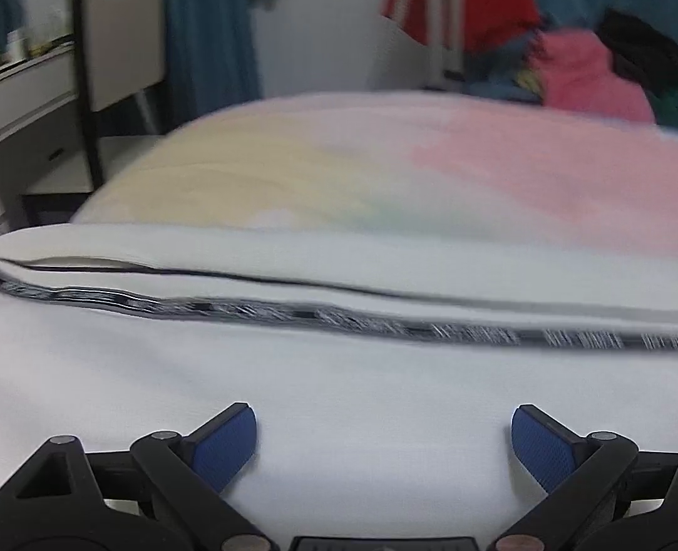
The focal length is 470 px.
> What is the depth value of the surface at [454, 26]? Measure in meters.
1.102 m
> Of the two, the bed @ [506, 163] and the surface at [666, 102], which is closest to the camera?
the bed @ [506, 163]
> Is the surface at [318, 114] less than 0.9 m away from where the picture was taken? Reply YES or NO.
YES
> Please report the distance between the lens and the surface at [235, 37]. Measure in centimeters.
151.5 cm
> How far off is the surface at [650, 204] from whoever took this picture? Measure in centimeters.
34.7 cm
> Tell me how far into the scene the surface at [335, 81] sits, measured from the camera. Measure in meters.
1.658 m
